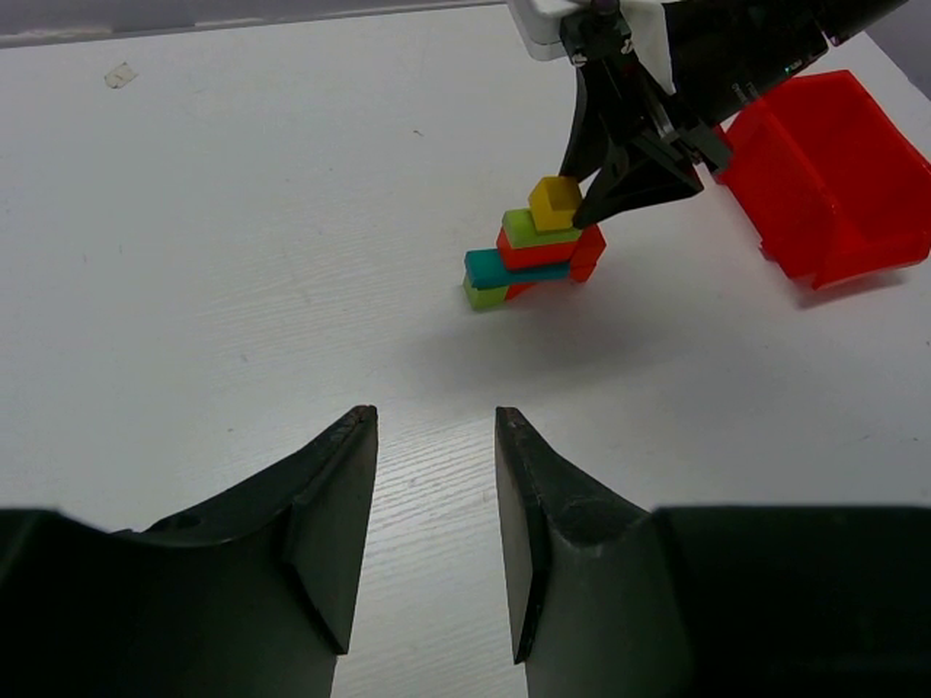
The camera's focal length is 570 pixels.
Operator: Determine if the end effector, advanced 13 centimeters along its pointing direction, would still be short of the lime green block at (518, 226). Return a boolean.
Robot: True
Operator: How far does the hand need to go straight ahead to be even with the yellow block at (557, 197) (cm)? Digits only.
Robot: 22.5
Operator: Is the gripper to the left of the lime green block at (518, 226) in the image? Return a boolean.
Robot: True
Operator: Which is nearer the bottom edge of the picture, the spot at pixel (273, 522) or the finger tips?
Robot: The spot at pixel (273, 522)
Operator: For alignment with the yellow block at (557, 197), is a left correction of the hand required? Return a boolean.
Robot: False
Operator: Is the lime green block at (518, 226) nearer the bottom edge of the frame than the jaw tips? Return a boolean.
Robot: False
